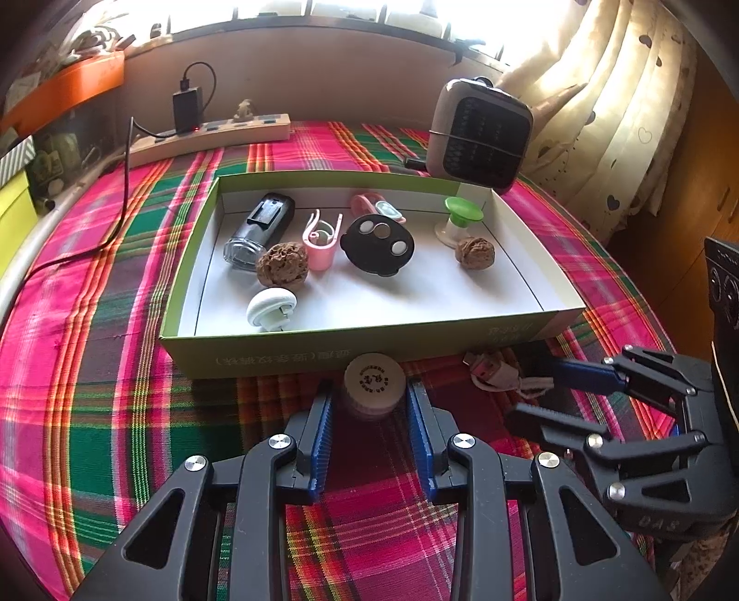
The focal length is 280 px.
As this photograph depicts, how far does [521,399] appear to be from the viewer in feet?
0.471

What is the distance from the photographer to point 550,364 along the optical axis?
14.4 centimetres

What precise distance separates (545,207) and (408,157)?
0.224m

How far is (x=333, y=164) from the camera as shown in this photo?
286mm

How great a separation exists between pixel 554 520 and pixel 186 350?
13.3cm

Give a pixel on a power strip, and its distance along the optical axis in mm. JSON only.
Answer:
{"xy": [213, 137], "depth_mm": 286}

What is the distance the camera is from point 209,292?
14.8cm

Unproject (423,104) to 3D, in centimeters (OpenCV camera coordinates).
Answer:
(11.1, -43.2, 46.4)

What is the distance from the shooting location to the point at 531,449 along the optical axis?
12.4 cm

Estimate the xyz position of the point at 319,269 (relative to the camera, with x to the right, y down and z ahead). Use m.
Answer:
(-0.031, -0.028, 0.174)

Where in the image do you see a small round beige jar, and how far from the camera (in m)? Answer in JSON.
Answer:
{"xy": [374, 381], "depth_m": 0.116}

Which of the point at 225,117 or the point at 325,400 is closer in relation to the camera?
the point at 325,400

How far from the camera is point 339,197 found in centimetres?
21.3

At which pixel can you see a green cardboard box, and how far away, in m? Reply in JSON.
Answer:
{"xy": [323, 345], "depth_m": 0.113}

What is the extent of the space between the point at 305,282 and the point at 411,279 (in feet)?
0.225

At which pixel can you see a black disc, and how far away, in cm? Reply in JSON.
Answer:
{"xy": [378, 244], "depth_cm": 17.3}

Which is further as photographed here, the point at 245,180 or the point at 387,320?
the point at 245,180

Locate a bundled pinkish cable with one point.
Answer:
(499, 372)

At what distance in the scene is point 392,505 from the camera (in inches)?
3.97

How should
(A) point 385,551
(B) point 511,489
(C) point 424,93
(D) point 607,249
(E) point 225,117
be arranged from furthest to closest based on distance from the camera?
1. (D) point 607,249
2. (C) point 424,93
3. (E) point 225,117
4. (A) point 385,551
5. (B) point 511,489

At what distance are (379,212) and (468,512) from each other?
18.2 cm

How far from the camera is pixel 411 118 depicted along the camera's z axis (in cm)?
48.5

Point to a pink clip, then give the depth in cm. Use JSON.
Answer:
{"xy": [319, 241], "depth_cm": 17.9}
